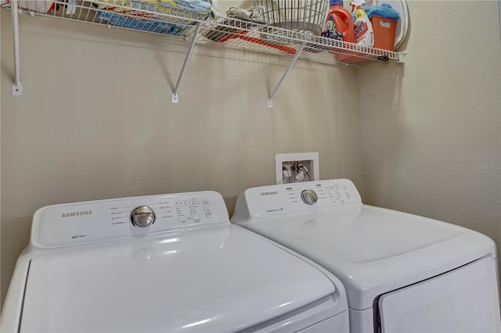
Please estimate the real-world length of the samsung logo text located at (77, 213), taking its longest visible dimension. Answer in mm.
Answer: Approx. 98 millimetres.
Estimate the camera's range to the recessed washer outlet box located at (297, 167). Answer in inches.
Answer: Approx. 71.3 inches.
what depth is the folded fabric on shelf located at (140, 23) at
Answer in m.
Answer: Approx. 1.383 metres.
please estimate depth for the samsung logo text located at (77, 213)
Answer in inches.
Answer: Approx. 46.3 inches.
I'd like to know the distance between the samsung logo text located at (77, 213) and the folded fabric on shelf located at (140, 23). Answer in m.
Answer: Approx. 0.730 metres.
